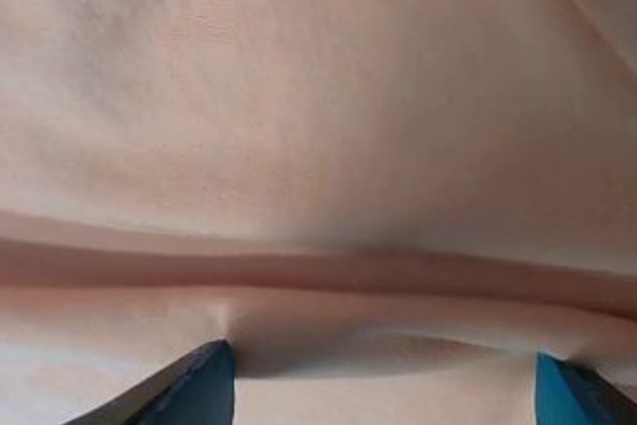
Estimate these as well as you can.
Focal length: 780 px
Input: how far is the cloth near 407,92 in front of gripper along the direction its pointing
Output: 11 mm forward.
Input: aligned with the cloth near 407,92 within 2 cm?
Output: no
